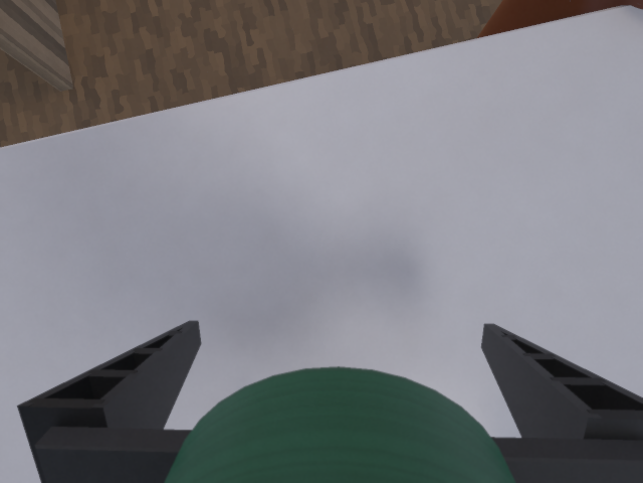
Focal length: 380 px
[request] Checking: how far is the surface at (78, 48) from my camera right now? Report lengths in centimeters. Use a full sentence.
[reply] The distance between the camera and the surface at (78, 48) comes out to 110.9 centimetres.
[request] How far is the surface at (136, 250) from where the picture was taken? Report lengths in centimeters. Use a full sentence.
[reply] Looking through the camera, the surface at (136, 250) is about 17.8 centimetres away.
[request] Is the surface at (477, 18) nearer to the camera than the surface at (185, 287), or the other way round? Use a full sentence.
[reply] The surface at (185, 287) and the surface at (477, 18) differ in depth, and the closer of them is the surface at (185, 287).
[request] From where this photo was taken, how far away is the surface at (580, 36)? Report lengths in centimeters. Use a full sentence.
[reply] The distance from the camera to the surface at (580, 36) is 19.0 centimetres.
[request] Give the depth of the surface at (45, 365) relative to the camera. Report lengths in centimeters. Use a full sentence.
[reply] The surface at (45, 365) sits 17.3 centimetres from the camera.
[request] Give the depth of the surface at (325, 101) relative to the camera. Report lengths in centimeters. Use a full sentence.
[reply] The scene depth at the surface at (325, 101) is 18.5 centimetres.
